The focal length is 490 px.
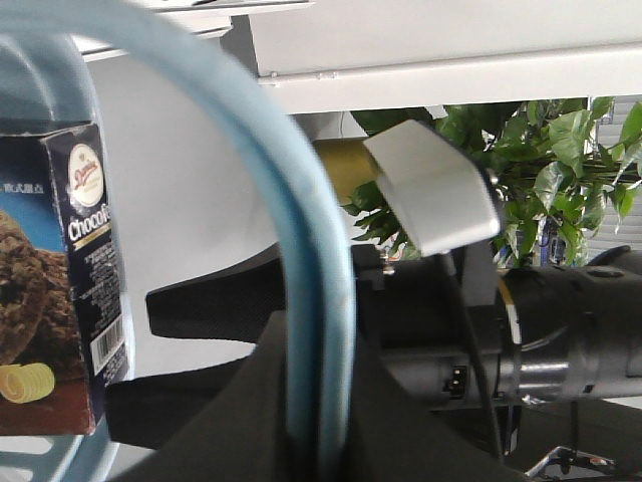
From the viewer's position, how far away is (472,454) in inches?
2.68

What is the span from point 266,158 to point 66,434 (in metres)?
0.208

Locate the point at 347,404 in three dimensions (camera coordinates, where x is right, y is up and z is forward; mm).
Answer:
(6, -29, 79)

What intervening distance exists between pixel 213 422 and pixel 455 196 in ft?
0.369

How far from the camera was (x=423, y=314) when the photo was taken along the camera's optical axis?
19.6 centimetres

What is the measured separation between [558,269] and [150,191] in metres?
1.203

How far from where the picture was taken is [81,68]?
0.218 m

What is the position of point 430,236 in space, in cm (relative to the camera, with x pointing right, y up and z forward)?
(4.0, -0.5, 16.2)

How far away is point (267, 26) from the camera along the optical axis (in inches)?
58.47

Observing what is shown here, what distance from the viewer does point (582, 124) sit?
1371 millimetres

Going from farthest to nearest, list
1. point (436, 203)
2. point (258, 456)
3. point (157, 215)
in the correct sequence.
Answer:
1. point (157, 215)
2. point (436, 203)
3. point (258, 456)

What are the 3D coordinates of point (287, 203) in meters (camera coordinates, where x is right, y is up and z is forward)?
(-0.003, 0.003, 0.079)

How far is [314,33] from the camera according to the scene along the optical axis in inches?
56.46

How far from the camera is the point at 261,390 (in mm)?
81

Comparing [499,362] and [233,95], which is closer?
[233,95]

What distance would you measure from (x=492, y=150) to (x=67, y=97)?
1.527 meters

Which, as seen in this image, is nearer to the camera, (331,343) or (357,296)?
(331,343)

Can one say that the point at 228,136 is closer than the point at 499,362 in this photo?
Yes

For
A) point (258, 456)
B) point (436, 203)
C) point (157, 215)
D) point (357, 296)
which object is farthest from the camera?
point (157, 215)

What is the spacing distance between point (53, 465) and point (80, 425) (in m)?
0.027

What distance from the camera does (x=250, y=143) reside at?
0.077 metres

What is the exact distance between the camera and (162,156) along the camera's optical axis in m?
1.327

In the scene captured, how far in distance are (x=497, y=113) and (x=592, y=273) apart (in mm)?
1464
